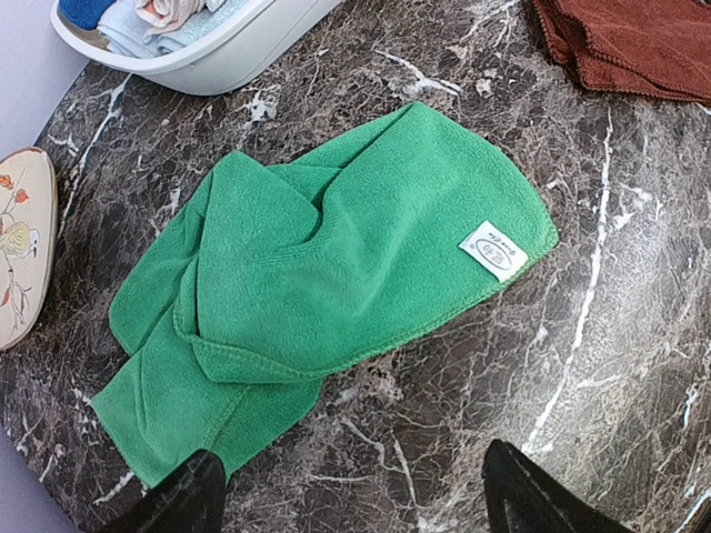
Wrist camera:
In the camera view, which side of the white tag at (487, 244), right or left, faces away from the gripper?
right
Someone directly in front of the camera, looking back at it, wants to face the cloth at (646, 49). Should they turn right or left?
left
